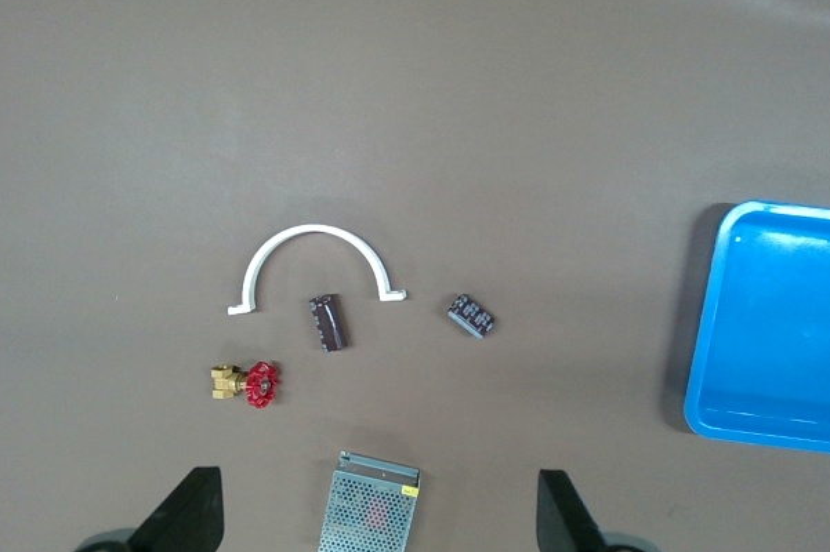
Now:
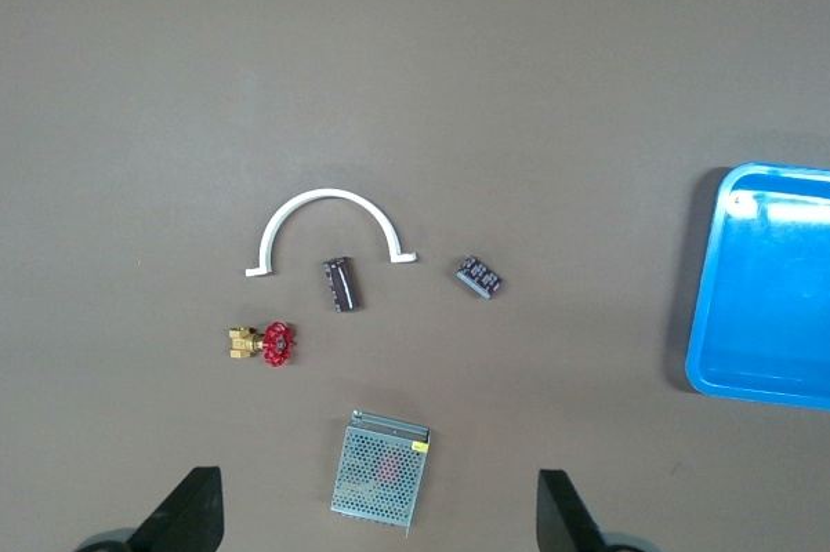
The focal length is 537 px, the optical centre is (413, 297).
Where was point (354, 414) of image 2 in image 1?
[341, 455]
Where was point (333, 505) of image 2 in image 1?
[320, 550]
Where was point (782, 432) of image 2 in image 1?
[782, 474]
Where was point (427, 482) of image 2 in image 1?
[417, 526]
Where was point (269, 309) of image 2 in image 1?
[253, 348]
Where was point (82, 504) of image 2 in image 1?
[56, 549]
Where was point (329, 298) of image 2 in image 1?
[315, 337]
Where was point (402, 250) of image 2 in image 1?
[391, 287]
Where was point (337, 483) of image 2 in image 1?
[324, 527]
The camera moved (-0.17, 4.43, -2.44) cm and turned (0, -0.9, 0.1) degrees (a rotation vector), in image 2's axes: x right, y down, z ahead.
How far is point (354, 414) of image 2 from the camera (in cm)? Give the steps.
Same point in image 1: (341, 455)
Lens distortion: small
Corrected for the turn = (341, 455) rotated by (0, 0.9, -0.1) degrees = (350, 455)
Shift in y = 455 − 414 = 41 px
Pixels from centre = 455 − 297 = 158 px
Depth = (focal length × move down − pixels from centre × move ahead) ÷ shift = (537 × 4.43 − 158 × (-2.44)) ÷ 41 = (2378.91 − (-385.52)) ÷ 41 = 2764.43 ÷ 41 = 67.4 cm
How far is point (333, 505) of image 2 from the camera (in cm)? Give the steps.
Same point in image 1: (320, 550)
Lens distortion: small
Corrected for the turn = (320, 550) rotated by (0, 0.9, -0.1) degrees = (329, 550)
Shift in y = 550 − 505 = 45 px
Pixels from centre = 550 − 297 = 253 px
Depth = (focal length × move down − pixels from centre × move ahead) ÷ shift = (537 × 4.43 − 253 × (-2.44)) ÷ 45 = (2378.91 − (-617.32)) ÷ 45 = 2996.23 ÷ 45 = 66.6 cm
